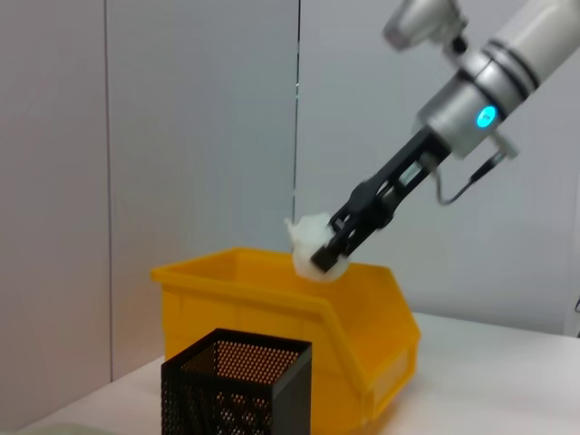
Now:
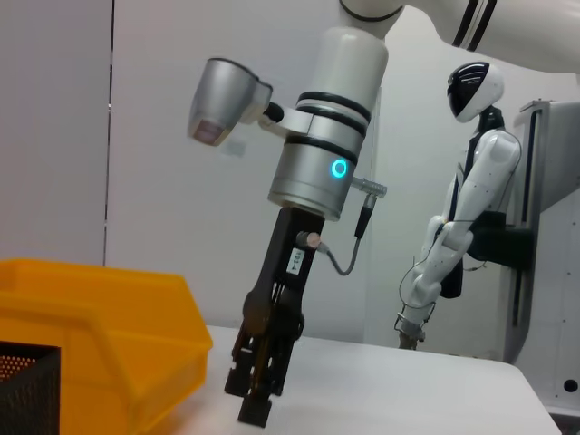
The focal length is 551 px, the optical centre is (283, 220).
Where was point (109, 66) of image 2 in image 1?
[296, 55]
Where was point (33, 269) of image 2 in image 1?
[250, 258]
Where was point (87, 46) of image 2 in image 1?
[277, 42]
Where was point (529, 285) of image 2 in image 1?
out of view
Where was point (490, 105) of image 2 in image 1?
out of view
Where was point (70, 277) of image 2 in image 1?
[283, 266]
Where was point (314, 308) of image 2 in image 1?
[507, 296]
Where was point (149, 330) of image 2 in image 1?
[357, 318]
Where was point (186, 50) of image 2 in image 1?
[370, 36]
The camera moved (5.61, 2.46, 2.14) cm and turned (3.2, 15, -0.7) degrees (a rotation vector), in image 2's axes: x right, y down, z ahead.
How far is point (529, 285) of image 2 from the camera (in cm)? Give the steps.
Match in image 1: out of view, so can't triangulate
Depth by eye ≈ 194.5 cm
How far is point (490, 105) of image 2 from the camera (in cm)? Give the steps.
Match in image 1: out of view, so can't triangulate
Depth by eye ≈ 201.6 cm
